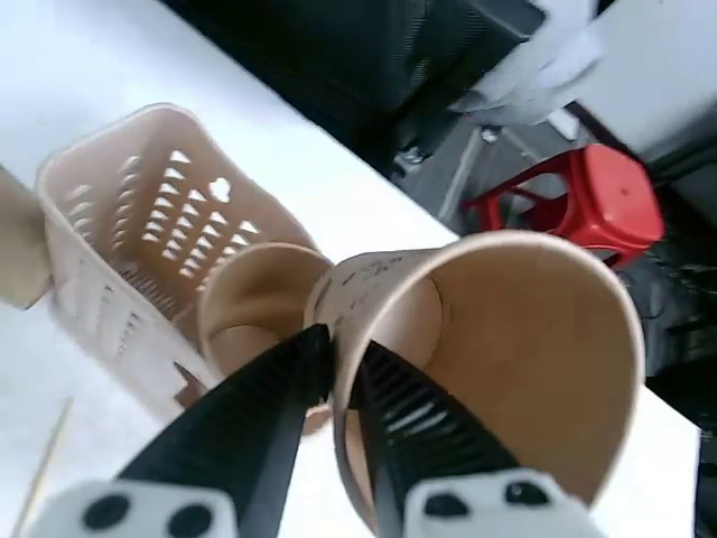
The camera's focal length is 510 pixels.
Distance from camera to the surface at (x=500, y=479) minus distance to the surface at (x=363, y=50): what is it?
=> Just about -0.480 m.
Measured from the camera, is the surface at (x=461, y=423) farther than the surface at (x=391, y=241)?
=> No
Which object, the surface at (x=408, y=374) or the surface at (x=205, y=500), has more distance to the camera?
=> The surface at (x=408, y=374) is further away.
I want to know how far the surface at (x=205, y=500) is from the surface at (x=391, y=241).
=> approx 0.403 m
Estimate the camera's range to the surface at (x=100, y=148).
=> Approximately 0.205 m.
